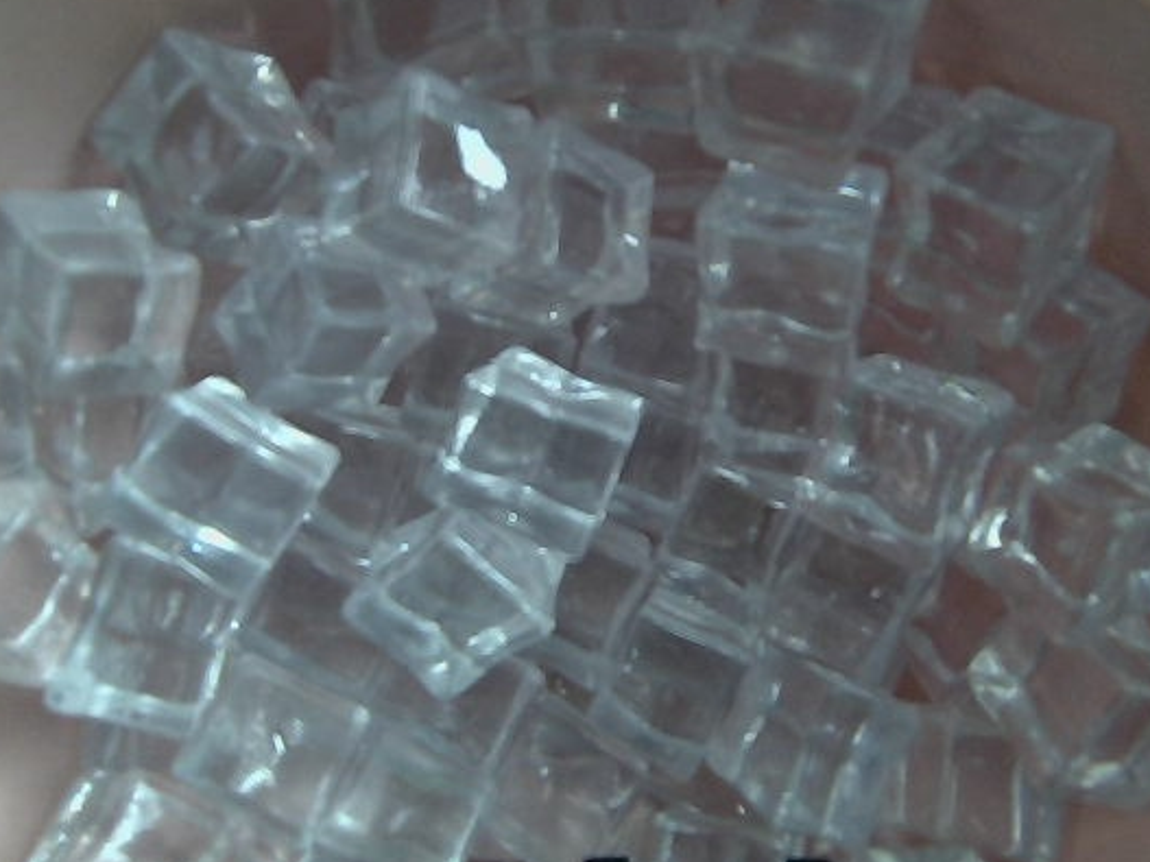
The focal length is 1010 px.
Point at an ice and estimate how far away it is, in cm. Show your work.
Position in the image: (808, 51)
Opposite edges: (705, 35), (906, 84)
Apparent size = √((906 - 705)² + (84 - 35)²) = 207 px
Physical size ≈ 2.6 cm
Distance from the camera = focal length × physical size / apparent size = 1010 × 2.6 / 207 = 12.7 cm
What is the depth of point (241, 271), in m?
0.14
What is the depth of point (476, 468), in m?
0.15
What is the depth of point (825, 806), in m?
0.16
